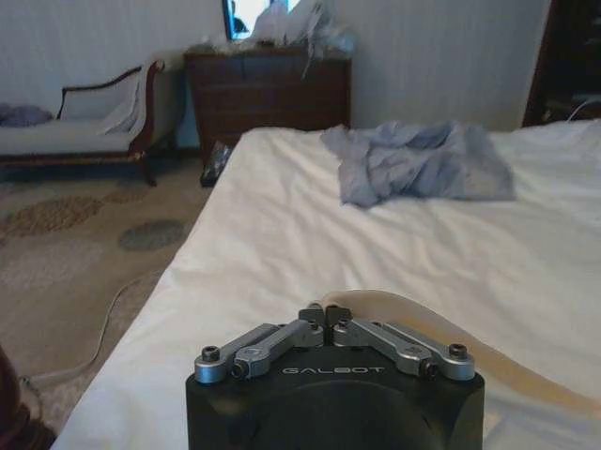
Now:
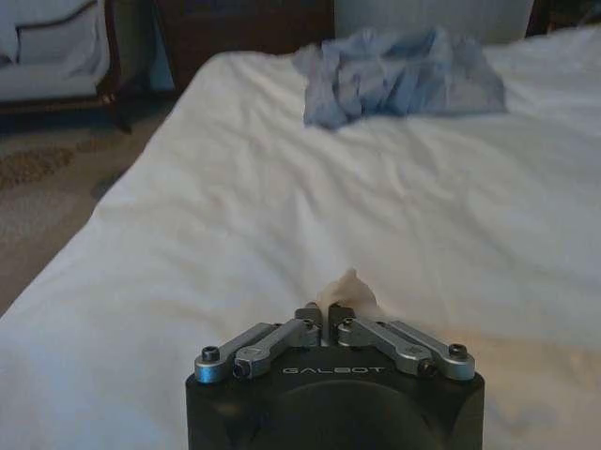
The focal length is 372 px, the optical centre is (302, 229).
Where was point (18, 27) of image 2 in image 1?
[64, 89]
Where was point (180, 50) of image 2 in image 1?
[209, 115]
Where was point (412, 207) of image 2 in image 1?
[444, 286]
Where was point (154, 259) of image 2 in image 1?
[232, 321]
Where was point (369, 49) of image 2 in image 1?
[395, 138]
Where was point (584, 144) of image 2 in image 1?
[585, 234]
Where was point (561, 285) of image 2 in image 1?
[572, 360]
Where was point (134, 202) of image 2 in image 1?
[204, 267]
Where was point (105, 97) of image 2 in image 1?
[137, 153]
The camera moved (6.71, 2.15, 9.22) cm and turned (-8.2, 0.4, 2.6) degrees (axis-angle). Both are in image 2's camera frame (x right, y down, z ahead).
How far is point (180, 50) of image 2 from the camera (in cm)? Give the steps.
In image 1: (209, 115)
Lens distortion: small
With the camera's turn undone = (209, 115) rotated by (8.2, -0.4, -2.6) degrees = (194, 58)
Disparity in x = 194 - 180 = 14 px
Pixels from centre = 194 - 302 = -108 px
Depth = (focal length * move right - pixels from centre * move ahead) / disparity = (372 * 6.71 - (-108) * 9.22) / 14 = (2496.12 - (-995.76)) / 14 = 3491.88 / 14 = 249.4 cm
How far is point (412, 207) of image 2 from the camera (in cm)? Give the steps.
In image 1: (444, 286)
Lens distortion: small
With the camera's turn undone = (444, 286) rotated by (8.2, -0.4, -2.6) degrees = (441, 226)
Disparity in x = 441 - 412 = 29 px
Pixels from centre = 441 - 302 = 139 px
Depth = (focal length * move right - pixels from centre * move ahead) / disparity = (372 * 6.71 - 139 * 9.22) / 29 = (2496.12 - 1281.58) / 29 = 1214.54 / 29 = 41.9 cm
